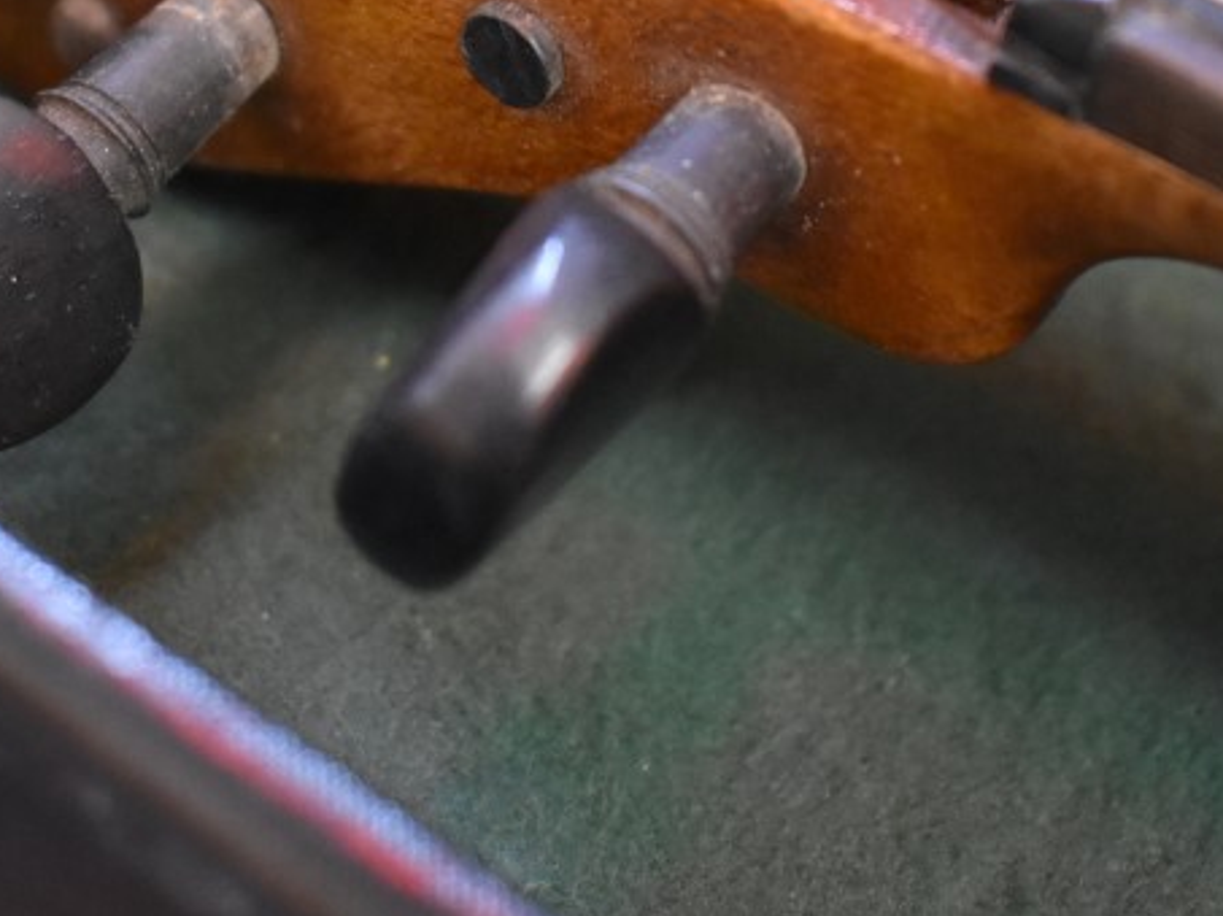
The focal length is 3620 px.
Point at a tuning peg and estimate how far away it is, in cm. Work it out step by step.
Position in the image: (562, 336)
Endpoints: (368, 552), (768, 104)
Size in pixels = sqrt((768 - 368)^2 + (552 - 104)^2) = 601 px
Real size: about 4.0 cm
Distance from the camera = focal length * real size / size in pixels = 3620 * 4.0 / 601 = 24.1 cm
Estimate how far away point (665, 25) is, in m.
0.268
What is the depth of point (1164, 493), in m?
0.324
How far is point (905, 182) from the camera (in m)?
0.263
